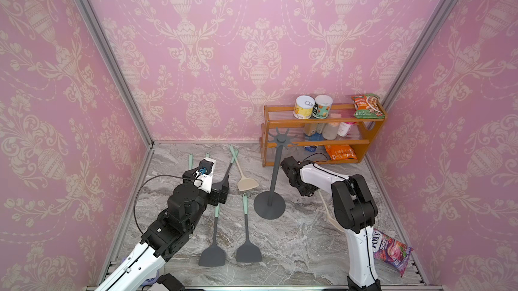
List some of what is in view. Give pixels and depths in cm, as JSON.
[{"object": "mint grey solid spatula", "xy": [249, 252], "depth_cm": 83.5}, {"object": "mint grey ladle", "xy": [213, 255], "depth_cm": 85.5}, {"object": "pink lid white jar", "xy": [330, 130], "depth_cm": 100.7}, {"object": "white pink bottle", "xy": [344, 127], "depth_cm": 98.5}, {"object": "yellow pineapple can", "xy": [303, 109], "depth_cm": 87.4}]
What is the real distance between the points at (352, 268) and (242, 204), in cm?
47.9
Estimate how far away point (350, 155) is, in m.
1.110
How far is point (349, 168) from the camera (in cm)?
111.7
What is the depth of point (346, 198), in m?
0.580
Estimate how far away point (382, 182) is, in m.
1.111
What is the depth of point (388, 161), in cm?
107.9
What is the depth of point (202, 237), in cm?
89.9
